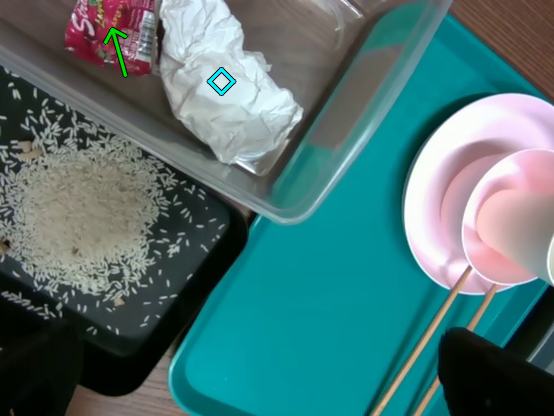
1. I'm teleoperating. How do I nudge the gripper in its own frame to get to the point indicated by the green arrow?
4.1 inches to the left, 2.8 inches up and 8.5 inches forward from the fingertips.
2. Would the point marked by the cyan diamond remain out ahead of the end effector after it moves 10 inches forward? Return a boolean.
false
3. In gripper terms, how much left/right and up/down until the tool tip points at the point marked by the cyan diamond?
1.1 inches to the left and 1.5 inches up should do it.
